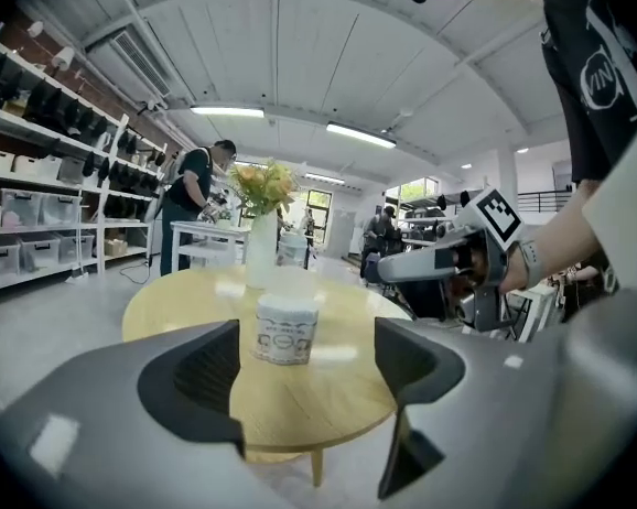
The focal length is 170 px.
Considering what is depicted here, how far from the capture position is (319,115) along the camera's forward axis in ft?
7.695

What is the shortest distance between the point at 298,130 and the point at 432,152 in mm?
2938

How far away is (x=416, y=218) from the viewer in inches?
121.40

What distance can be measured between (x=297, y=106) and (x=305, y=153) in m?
1.848

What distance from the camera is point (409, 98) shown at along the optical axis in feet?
5.217

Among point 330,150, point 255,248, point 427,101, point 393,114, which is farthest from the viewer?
point 330,150

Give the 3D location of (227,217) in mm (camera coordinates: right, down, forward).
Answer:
(-836, -331, 1384)

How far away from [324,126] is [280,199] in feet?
9.676

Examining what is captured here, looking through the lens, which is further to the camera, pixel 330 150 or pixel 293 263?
pixel 330 150

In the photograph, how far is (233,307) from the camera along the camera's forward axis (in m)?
0.298

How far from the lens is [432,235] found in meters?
2.709

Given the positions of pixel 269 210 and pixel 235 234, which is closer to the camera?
pixel 269 210

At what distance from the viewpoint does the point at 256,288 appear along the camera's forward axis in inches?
16.00

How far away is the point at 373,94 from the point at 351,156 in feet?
7.179

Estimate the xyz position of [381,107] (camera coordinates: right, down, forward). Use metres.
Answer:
(1.003, -2.254, 1.922)

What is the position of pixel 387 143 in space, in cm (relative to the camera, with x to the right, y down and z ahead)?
(120.6, -189.3, 239.2)

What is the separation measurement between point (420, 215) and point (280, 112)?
336.6 cm

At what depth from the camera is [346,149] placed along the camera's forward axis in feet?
11.417

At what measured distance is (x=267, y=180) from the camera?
33.6 cm

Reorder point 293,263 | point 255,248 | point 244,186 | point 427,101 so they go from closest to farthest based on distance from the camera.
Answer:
point 244,186
point 255,248
point 293,263
point 427,101

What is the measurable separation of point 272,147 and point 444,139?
3.998m

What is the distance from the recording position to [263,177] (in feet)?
1.082

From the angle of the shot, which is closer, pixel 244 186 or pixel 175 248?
pixel 244 186
